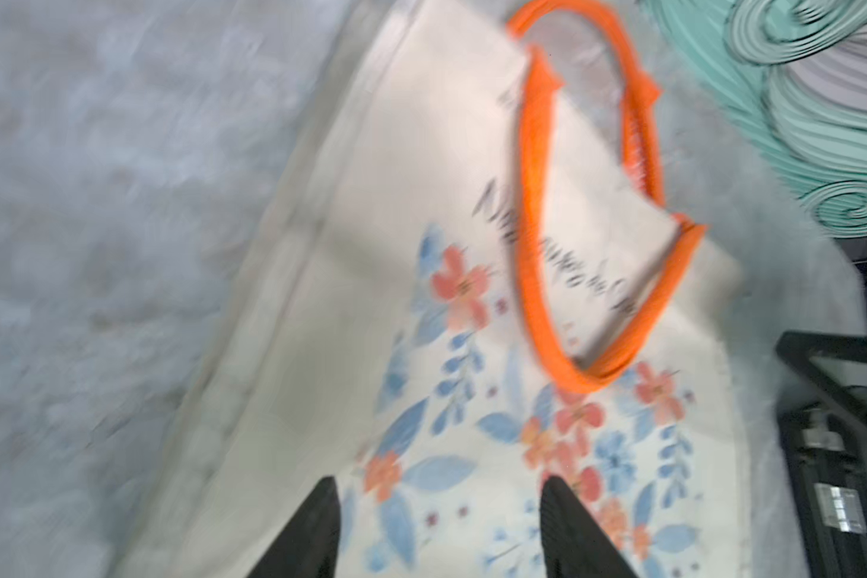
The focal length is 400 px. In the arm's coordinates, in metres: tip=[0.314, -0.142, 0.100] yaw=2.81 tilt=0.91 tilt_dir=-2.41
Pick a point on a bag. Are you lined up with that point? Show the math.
Bag: pixel (371, 378)
Where the gripper would land, going straight down: (333, 445)
Offset right in the picture ≈ 0.014 m
Offset up in the picture ≈ 0.025 m
Picture right, in the arm's axes = (cos(yaw), sin(yaw)) = (cos(2.81), sin(2.81)) = (-0.946, 0.326)
Picture up, in the arm's axes = (-sin(yaw), cos(yaw)) = (-0.326, -0.946)
Move = offset right * picture right + offset up * picture up = 0.014 * (-0.946, 0.326) + 0.025 * (-0.326, -0.946) = (-0.021, -0.019) m
New position = tip + move = (0.314, -0.142) + (-0.021, -0.019) = (0.293, -0.161) m
Length of the move = sqrt((-0.021)^2 + (-0.019)^2) = 0.028 m
Lined up (within 0.02 m)? 0.028 >= 0.02, so no
